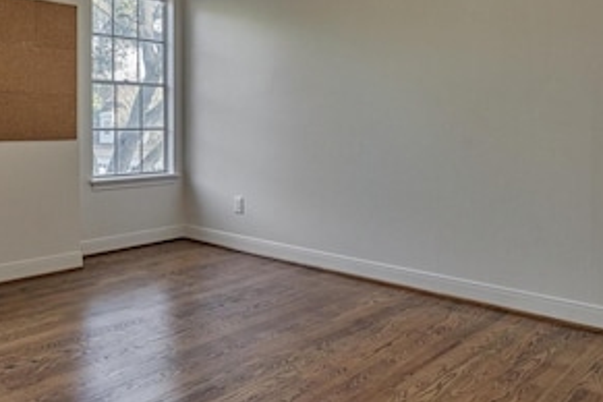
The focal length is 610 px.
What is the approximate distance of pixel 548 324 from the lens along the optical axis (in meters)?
3.41

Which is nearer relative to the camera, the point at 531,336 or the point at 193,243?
the point at 531,336

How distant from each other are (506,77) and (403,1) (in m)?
0.82

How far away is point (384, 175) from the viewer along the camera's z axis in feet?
13.1

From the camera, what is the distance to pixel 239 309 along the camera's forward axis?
3456 mm

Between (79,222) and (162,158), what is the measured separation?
1122 mm

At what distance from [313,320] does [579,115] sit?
1709 millimetres

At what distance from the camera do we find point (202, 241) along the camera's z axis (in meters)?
5.20

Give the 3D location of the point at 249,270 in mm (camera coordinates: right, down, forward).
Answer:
(-384, 466, 4322)

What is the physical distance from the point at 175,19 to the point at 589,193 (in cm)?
343

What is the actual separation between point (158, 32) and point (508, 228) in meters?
3.20

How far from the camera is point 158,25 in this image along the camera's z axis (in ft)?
16.4

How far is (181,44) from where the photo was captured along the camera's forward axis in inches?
201

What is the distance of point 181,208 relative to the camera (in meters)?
5.31

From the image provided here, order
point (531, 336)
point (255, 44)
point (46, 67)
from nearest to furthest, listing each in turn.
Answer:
point (531, 336)
point (46, 67)
point (255, 44)

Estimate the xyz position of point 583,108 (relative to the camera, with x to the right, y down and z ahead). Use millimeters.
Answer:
(1392, -484, 3217)

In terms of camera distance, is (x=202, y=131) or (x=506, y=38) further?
(x=202, y=131)

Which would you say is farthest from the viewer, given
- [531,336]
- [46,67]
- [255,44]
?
[255,44]

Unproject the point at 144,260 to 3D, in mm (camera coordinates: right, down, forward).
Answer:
(-1200, 432, 4539)

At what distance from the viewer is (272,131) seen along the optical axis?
4.57 meters

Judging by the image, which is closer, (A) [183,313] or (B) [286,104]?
(A) [183,313]

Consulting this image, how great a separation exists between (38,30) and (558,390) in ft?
11.6

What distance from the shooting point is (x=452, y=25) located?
3593 mm
